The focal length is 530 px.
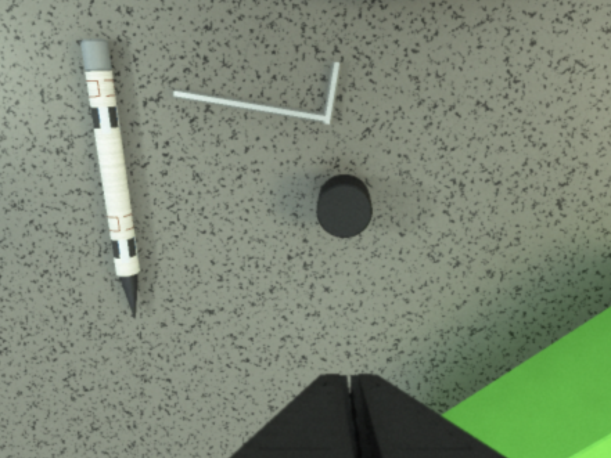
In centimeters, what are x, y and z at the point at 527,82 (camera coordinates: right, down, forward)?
(9.3, -6.2, 22.3)

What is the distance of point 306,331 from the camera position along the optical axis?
0.263 metres

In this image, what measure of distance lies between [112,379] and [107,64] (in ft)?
0.519

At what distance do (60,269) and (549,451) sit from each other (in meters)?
0.232

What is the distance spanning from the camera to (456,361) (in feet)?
0.862

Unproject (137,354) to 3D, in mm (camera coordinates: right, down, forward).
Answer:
(-85, 64, 274)

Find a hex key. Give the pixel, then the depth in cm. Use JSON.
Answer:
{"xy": [272, 107], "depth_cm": 22.9}

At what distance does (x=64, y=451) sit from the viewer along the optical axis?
0.295 meters

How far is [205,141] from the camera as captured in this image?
0.239m

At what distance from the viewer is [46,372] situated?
0.280 m

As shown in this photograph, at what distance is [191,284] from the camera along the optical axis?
0.853 feet

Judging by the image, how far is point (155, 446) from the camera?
289 mm

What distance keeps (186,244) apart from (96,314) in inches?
2.42

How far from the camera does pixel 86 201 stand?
0.824 feet

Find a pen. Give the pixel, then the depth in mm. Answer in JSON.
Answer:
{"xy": [112, 163], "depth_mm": 235}

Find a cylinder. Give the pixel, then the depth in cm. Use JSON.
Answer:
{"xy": [344, 206], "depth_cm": 22.1}
